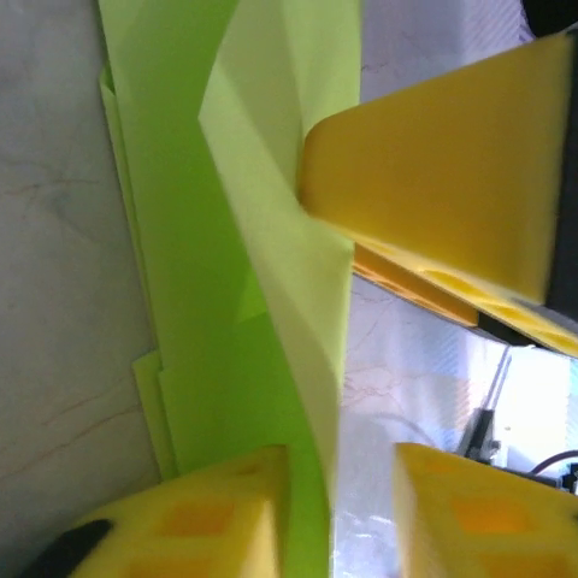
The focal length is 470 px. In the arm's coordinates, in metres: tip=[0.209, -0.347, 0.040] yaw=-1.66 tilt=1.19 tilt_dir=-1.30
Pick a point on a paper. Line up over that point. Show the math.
Paper: at (229, 396)
Going straight down, the gripper lands at: (334, 468)
Gap right in the image ~ -0.011 m
Gap up in the image ~ 0.016 m
Image right, in the arm's axes = (cos(yaw), sin(yaw)) = (cos(-1.66), sin(-1.66)) = (-0.089, -0.996)
Image up, in the arm's axes = (-sin(yaw), cos(yaw)) = (0.996, -0.089)
Move = gap right * image right + gap up * image up = -0.011 * (-0.089, -0.996) + 0.016 * (0.996, -0.089) = (0.017, 0.010) m
Target = tip + move = (0.209, -0.347) + (0.017, 0.010) = (0.226, -0.337) m
Length of the move = sqrt(0.017**2 + 0.010**2) = 0.01972 m
Lined up already (within 0.02 m)? 0.01972 < 0.02, so yes
